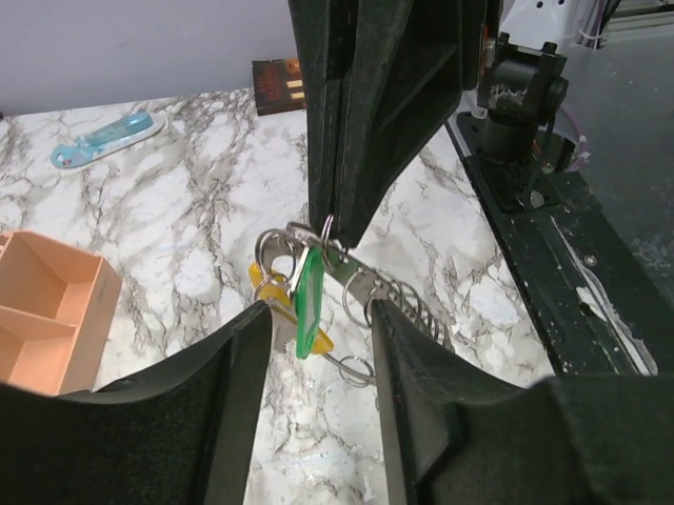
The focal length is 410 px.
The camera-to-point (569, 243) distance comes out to 17.4in.
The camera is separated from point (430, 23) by 5.5in.
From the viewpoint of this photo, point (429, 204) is 19.5in away.
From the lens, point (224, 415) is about 3.5in away.
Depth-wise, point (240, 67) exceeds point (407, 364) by 24.3in.
